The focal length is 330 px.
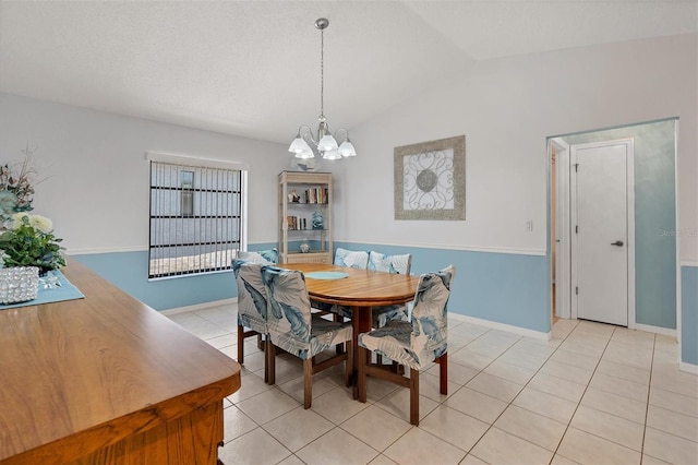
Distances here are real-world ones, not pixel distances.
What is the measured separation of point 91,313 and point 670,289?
4.83 m

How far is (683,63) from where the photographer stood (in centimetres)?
267

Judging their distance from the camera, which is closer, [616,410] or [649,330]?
[616,410]

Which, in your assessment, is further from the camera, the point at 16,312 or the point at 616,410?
the point at 616,410

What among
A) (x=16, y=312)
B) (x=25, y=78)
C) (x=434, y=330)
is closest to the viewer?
(x=16, y=312)

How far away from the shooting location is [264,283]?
2307 millimetres

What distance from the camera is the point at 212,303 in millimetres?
4535

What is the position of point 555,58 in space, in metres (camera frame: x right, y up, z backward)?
(2.04, 1.72, -3.25)

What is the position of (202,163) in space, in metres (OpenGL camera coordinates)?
(-1.95, 0.92, -4.38)

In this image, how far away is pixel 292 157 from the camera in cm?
536

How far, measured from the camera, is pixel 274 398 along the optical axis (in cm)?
229

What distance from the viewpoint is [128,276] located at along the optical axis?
12.6 feet

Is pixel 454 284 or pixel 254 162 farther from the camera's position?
pixel 254 162

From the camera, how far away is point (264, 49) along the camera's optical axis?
3047 millimetres

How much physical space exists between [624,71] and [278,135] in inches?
157

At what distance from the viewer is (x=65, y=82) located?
304 centimetres

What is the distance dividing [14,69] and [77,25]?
0.90 m

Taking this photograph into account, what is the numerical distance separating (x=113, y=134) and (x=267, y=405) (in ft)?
11.2

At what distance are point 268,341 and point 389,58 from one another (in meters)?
3.01

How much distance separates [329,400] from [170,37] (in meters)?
3.09

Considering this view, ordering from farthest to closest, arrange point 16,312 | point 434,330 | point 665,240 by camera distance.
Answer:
point 665,240
point 434,330
point 16,312

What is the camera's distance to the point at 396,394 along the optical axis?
234 centimetres

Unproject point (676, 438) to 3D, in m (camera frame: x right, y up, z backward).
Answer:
(1.86, -1.17, -1.87)
